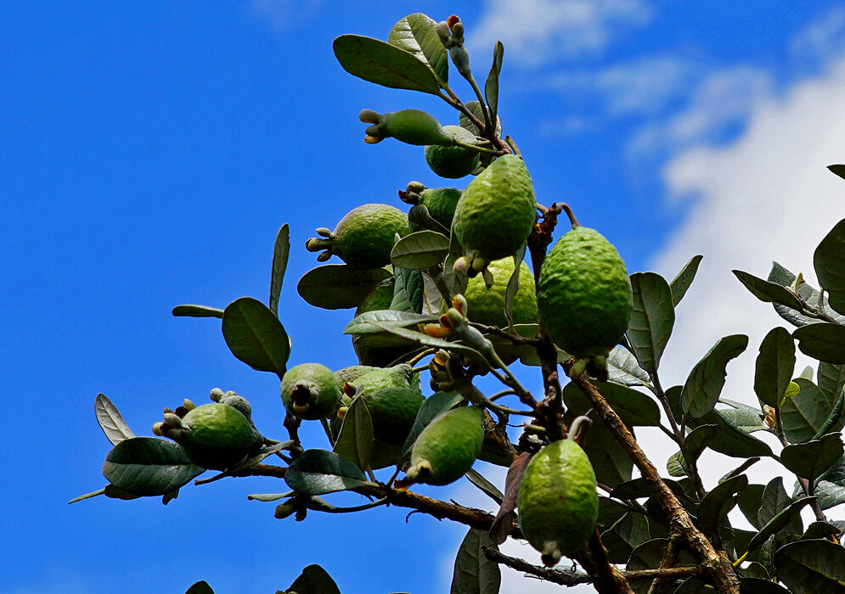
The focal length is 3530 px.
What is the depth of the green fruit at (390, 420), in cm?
163.8
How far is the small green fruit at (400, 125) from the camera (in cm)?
160.9
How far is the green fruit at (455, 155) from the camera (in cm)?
168.4
